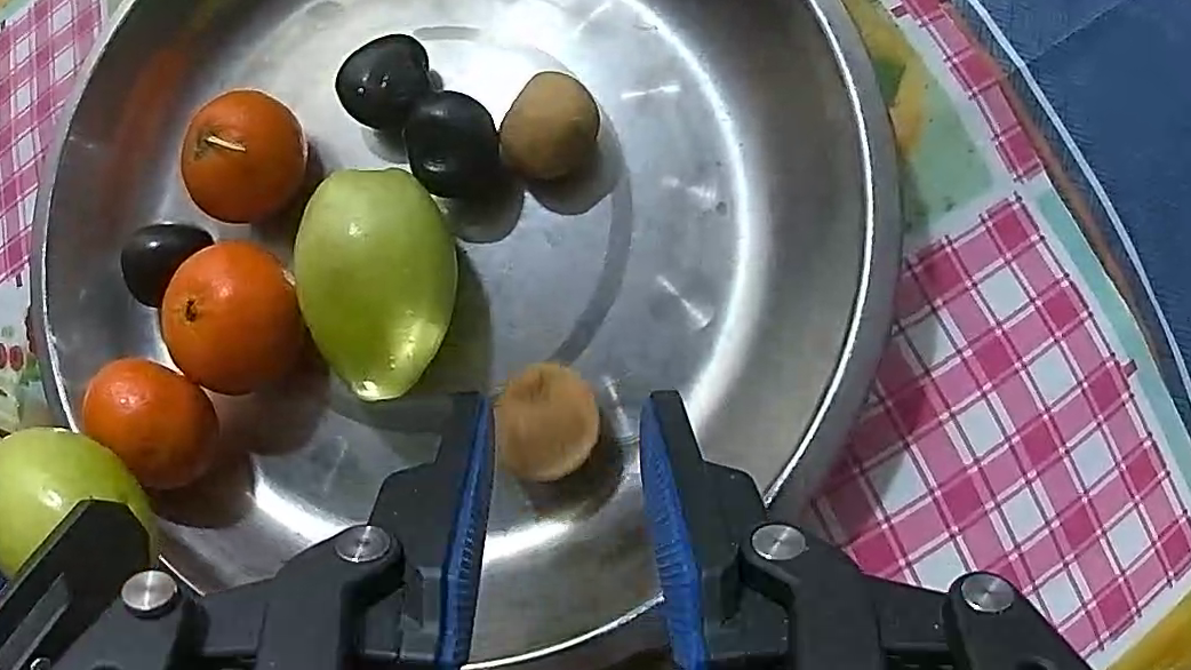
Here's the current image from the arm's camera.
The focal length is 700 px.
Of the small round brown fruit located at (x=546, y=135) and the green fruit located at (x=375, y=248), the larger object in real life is the green fruit.
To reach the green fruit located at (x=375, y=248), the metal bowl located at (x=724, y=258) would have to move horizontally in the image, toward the left.
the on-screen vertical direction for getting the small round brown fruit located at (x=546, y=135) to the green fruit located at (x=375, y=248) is down
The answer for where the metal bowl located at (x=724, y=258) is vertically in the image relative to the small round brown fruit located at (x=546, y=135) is down.
